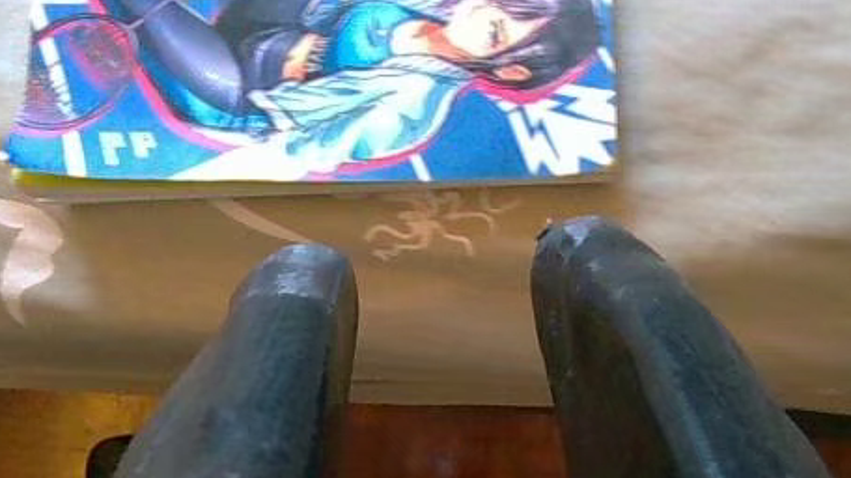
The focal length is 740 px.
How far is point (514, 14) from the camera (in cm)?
25.8
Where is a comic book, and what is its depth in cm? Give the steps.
Position in the image: (247, 34)
Opposite edges: (32, 39), (613, 39)
Size in the image = 613 − 32 = 581 px
Actual size ≈ 20.8 cm
Depth = focal length × actual size ÷ size in the image = 740 × 20.8 ÷ 581 = 26.5 cm
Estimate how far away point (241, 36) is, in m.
0.27
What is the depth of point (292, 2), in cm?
26.6
